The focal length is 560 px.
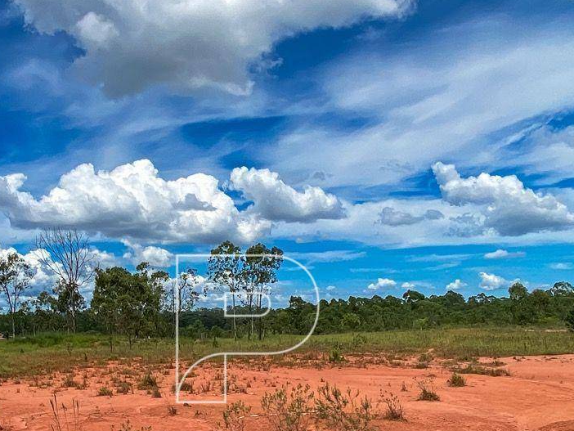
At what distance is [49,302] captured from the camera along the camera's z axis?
141ft

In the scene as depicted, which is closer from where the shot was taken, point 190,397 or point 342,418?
point 342,418

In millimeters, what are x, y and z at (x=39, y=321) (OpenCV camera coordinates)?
(-22797, 9754, 48739)

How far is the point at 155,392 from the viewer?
1369 centimetres

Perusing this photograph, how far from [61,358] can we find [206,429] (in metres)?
17.5

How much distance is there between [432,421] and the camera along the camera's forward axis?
10425mm

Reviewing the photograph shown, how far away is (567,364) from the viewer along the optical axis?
2039 centimetres

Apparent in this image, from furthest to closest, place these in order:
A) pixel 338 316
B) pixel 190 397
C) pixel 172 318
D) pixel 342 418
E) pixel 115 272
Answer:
pixel 338 316
pixel 172 318
pixel 115 272
pixel 190 397
pixel 342 418

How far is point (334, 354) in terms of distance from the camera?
2190 cm

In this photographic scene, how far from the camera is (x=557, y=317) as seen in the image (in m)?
56.1

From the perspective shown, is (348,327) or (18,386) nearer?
(18,386)

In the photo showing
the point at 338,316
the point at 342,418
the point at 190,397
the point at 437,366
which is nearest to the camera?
the point at 342,418

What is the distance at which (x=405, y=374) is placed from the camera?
18.4 metres

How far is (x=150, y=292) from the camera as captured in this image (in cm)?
3849

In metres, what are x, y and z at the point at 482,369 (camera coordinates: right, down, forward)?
(6.18, 5.04, 18.49)

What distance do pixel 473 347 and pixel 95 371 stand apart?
17703 millimetres

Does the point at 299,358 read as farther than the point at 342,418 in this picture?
Yes

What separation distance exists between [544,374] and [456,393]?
5058 mm

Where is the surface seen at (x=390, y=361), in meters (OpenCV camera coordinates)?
(4.06, 5.91, 22.56)

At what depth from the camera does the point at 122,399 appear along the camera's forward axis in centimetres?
1273

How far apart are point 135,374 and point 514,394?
11045 millimetres

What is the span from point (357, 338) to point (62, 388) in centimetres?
2214

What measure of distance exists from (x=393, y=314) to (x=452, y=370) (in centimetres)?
4069
